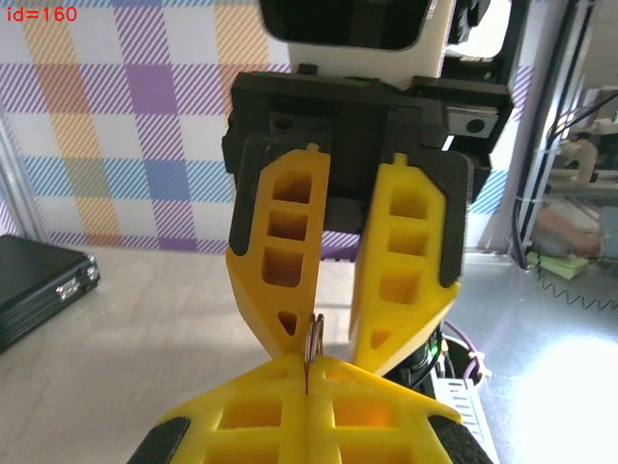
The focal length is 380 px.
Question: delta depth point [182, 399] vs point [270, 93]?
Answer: 32.5 cm

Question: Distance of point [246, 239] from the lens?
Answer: 10.4 cm

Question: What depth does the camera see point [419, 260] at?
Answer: 10.1 cm

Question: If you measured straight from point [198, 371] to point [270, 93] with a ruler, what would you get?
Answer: 44.3 cm

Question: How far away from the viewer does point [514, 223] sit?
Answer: 70.7 cm

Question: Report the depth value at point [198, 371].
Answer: 48.5 cm

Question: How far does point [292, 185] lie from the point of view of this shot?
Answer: 11.3 cm

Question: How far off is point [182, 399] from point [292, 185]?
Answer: 41.9 cm

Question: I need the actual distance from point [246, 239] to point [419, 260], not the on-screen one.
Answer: 4.7 cm

